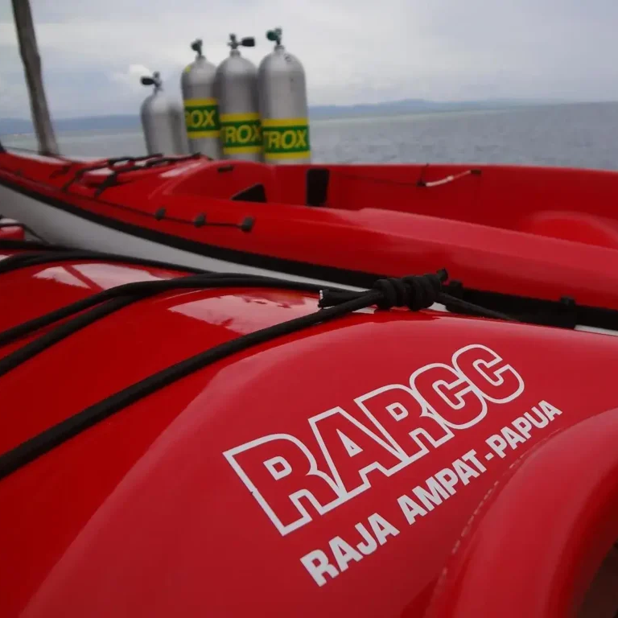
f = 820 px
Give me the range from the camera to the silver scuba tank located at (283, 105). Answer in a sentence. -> The camera sees the silver scuba tank located at (283, 105) at a depth of 3395 mm.
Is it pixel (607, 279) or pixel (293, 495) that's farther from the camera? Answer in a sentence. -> Out of pixel (607, 279) and pixel (293, 495), the one further from the camera is pixel (607, 279).
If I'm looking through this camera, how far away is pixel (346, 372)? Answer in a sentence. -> The picture puts pixel (346, 372) at a depth of 1126 mm.
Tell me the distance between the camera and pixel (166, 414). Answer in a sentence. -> From the viewpoint of this photo, pixel (166, 414) is 1075 mm away.
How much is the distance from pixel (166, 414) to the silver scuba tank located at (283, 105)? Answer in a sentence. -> Taking depth into account, pixel (166, 414) and the silver scuba tank located at (283, 105) are 2528 mm apart.
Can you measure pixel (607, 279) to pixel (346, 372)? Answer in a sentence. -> The distance from pixel (607, 279) to pixel (346, 372) is 850 mm.
